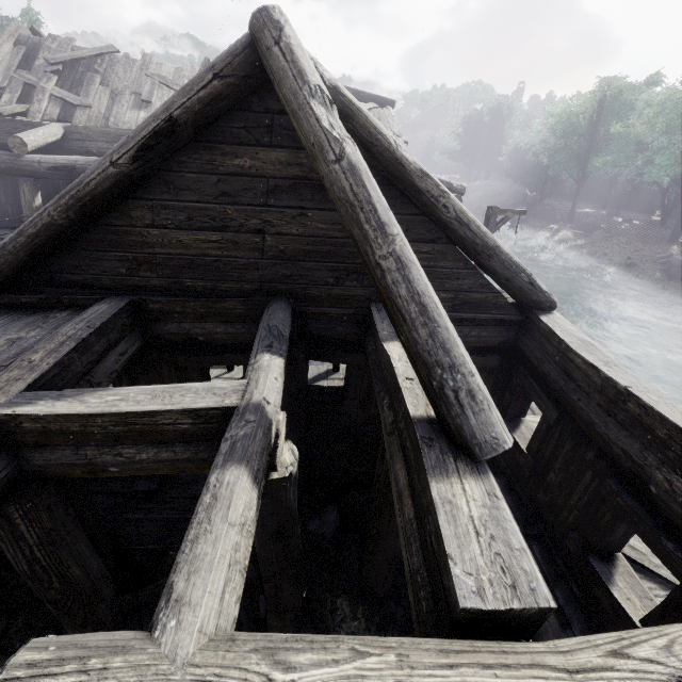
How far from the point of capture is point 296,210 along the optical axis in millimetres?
4637

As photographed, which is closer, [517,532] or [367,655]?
[367,655]

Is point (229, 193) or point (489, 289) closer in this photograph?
point (229, 193)

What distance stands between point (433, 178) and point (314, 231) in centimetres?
170

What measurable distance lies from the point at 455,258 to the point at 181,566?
4.76 m

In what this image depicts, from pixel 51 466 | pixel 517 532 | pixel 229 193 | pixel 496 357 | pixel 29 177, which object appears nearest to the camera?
pixel 517 532

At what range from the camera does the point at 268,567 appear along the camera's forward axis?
4.17 metres

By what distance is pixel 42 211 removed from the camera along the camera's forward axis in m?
4.33

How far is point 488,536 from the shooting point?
207cm

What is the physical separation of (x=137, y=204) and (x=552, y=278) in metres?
27.1

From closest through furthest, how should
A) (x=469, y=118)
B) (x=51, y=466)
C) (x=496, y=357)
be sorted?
(x=51, y=466) → (x=496, y=357) → (x=469, y=118)

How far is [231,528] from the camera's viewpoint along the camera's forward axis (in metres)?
1.99

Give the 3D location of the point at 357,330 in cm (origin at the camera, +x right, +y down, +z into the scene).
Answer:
(27, -16, 555)

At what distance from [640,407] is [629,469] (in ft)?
2.22

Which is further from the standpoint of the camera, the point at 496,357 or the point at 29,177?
the point at 29,177

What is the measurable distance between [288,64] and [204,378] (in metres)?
4.69

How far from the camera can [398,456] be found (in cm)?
315

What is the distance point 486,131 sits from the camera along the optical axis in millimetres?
44531

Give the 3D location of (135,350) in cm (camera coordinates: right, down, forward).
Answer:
(-296, 13, 493)

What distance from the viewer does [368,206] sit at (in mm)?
2924

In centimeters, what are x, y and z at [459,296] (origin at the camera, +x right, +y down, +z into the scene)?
(185, -69, 530)

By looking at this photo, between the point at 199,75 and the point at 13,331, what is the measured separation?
3822 mm

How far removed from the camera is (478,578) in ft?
6.14
